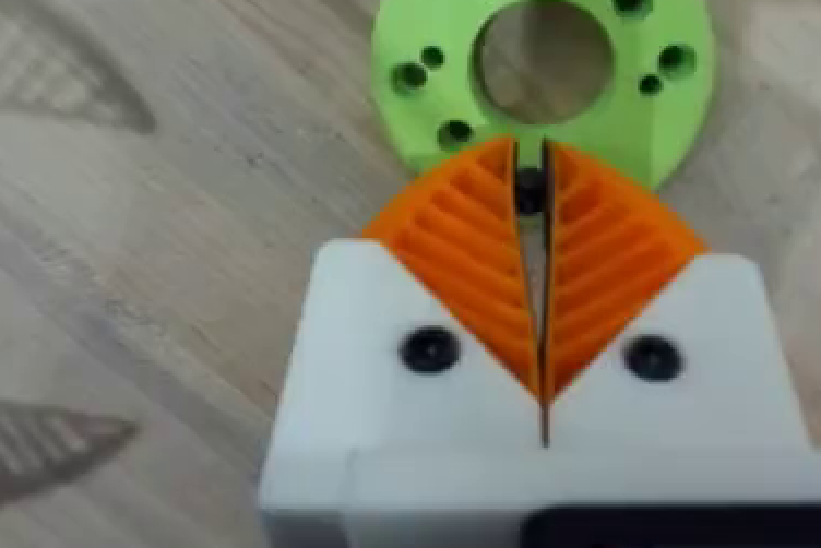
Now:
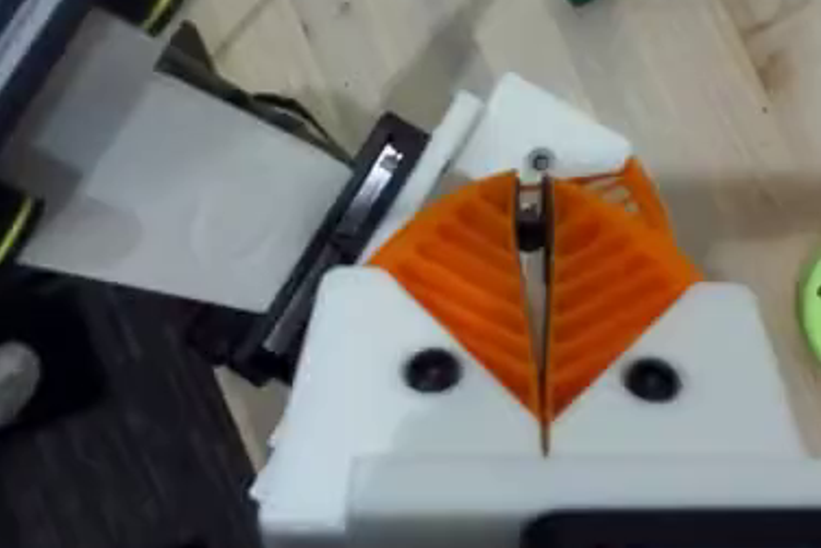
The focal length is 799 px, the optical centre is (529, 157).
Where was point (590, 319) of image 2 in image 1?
on the gripper
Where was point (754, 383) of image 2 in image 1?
on the gripper
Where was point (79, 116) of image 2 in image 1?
out of view
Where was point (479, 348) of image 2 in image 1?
on the gripper
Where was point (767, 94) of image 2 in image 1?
out of view
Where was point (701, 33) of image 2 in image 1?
out of view
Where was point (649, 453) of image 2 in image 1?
on the gripper
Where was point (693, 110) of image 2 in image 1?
out of view
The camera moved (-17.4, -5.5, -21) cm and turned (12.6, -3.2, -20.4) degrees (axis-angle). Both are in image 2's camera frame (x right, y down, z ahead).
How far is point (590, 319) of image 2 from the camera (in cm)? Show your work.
Match in image 1: it moves with the camera, so can't triangulate
Depth: about 13.7 cm
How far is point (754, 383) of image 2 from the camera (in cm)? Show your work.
Match in image 1: it moves with the camera, so can't triangulate
Depth: about 12.2 cm
